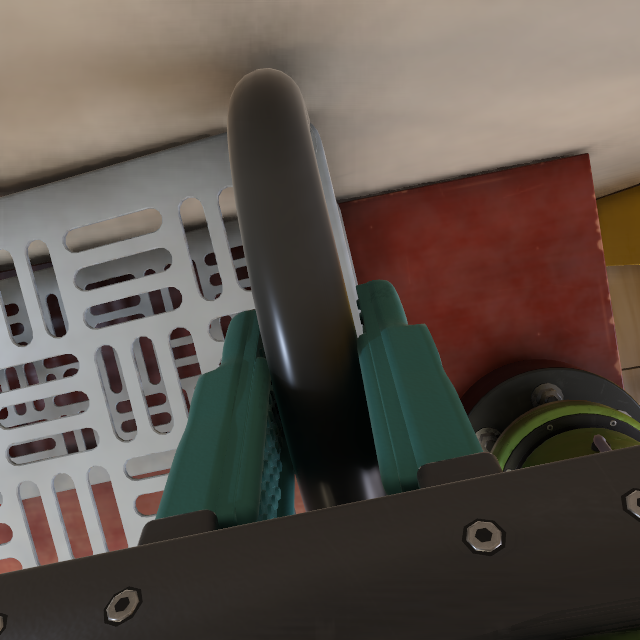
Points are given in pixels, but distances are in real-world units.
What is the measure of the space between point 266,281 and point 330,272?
15 mm

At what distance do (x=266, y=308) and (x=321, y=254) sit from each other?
0.058 ft

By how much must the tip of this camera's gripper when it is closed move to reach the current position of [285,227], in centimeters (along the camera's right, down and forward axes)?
(-0.8, -2.6, -3.7)

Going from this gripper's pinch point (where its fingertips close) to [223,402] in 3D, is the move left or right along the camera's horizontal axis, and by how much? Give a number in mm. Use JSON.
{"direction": "left", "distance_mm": 21}

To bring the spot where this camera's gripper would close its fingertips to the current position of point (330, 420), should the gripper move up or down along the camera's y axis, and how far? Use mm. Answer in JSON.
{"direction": "down", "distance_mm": 18}

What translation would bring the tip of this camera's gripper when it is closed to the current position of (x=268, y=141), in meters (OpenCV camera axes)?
(-0.013, -0.048, -0.029)

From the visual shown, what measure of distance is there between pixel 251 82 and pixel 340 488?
0.357 ft

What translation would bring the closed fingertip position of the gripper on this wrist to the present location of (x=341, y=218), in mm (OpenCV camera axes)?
(18, -92, 282)

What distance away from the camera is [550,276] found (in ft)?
1.500

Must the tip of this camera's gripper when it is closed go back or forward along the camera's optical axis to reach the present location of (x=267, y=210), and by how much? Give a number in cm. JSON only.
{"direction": "back", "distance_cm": 3.5}

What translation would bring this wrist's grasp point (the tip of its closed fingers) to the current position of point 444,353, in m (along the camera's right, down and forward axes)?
(0.115, 0.026, 0.316)

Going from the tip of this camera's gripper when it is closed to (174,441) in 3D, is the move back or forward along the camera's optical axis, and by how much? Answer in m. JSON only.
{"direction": "forward", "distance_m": 0.084}

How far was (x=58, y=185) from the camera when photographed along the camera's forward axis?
23.4 centimetres

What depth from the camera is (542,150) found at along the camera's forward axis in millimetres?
415

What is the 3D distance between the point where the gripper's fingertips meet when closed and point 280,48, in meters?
0.092

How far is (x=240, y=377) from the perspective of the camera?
0.118 meters

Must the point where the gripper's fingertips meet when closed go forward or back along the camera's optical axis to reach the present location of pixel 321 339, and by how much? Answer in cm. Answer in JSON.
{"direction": "back", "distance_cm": 4.0}

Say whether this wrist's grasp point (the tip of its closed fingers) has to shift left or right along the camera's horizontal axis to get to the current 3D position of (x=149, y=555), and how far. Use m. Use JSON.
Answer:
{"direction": "left", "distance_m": 0.022}

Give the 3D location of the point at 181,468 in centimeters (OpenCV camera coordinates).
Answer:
(-2.6, 2.7, 9.4)

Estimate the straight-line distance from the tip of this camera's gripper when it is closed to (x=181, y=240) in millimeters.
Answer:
106
